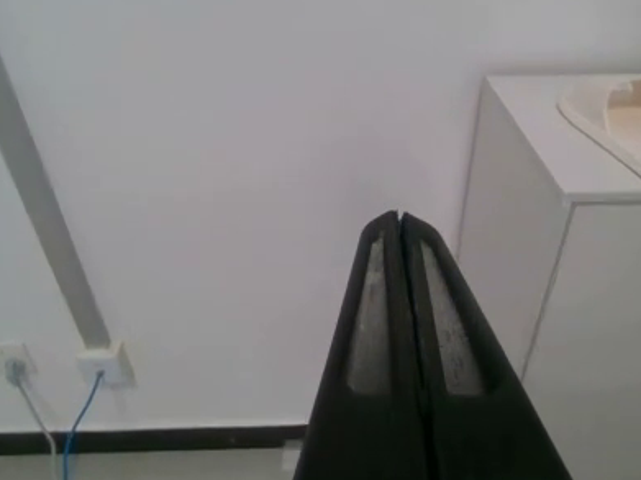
Input: Distance to the spot at 612,40 exceeds distance to the spot at 543,280 by how much? Use centimetres. Round it. Leave out the unit.
Output: 14
Input: Distance to the spot at 104,187 exceeds distance to the spot at 576,315 by how much? Use centimetres. Round it. Leave out the unit.
Output: 21
Input: Distance to the spot at 46,335 exceeds distance to the spot at 89,176 by how much? Use centimetres. Round it. Leave out the unit.
Output: 13
Input: Report the depth value at the spot at 559,76. Use centimetres. Round it. Leave out the unit.
Output: 54
Input: Measure how far the spot at 612,40 and the spot at 576,315 are from each other. Use centimetres. Round it. Leave out the unit.
Output: 32
